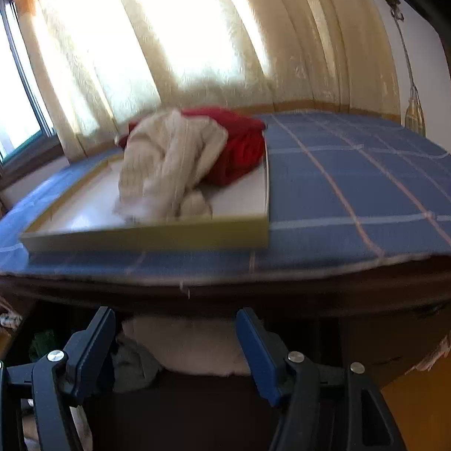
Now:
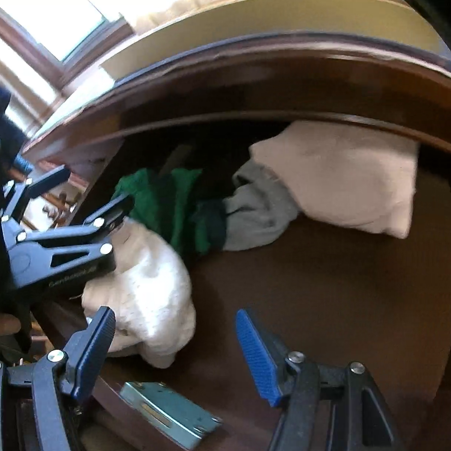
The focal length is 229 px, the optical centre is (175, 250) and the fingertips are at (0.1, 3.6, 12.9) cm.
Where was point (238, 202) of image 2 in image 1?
[120, 358]
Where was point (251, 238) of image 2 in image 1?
[130, 384]
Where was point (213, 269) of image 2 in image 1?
[106, 405]
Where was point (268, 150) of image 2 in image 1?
[132, 329]
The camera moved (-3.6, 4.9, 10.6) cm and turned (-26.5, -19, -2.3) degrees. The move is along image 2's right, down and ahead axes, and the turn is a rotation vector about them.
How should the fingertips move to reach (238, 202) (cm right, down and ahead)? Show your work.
In image 1: (120, 358)
Lens distortion: too large to triangulate
Depth: about 21.0 cm
Right of the camera: about 6.1 cm
Down from the camera: about -4.7 cm
From the fingertips = (right, down, depth) - fingertips = (6.1, -4.7, 21.0) - (0.1, 3.6, 12.9) = (6.0, -8.3, 8.1) cm
If I closed now, would that point be between the fingertips? no
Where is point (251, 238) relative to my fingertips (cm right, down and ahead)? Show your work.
In image 1: (130, 384)
Lens distortion: too large to triangulate
Depth: about 19.1 cm
Right of the camera: about 6.6 cm
Down from the camera: about -1.0 cm
From the fingertips = (right, down, depth) - fingertips = (6.6, -1.0, 19.1) - (0.1, 3.6, 12.9) = (6.5, -4.6, 6.2) cm
If I closed now, would that point be between the fingertips? no
